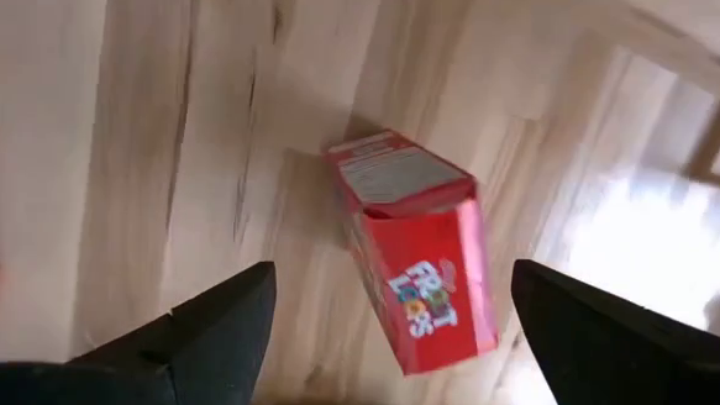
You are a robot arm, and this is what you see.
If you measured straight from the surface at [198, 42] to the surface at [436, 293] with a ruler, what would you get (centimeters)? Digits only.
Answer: 17.6
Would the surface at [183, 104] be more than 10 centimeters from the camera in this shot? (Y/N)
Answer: Y
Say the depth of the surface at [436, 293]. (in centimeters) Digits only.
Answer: 13.6
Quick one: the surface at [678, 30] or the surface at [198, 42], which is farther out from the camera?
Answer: surface at [678, 30]
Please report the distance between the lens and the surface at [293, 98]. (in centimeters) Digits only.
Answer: 22.9
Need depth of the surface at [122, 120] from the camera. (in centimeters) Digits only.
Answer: 21.1
